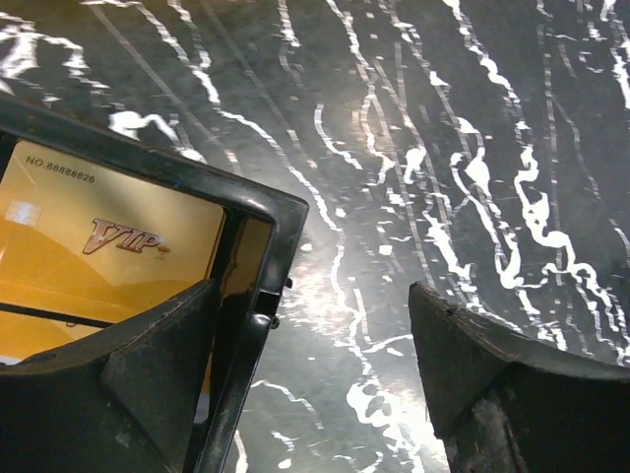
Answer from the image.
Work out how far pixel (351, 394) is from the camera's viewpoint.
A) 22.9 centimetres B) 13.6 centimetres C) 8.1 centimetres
A
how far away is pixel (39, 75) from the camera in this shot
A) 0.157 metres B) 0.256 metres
A
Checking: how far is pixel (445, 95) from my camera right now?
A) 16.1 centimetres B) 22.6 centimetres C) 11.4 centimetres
B
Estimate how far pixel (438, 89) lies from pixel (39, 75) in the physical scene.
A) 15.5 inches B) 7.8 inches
B
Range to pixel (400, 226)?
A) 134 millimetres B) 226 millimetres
B
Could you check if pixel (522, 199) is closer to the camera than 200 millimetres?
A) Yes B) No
B
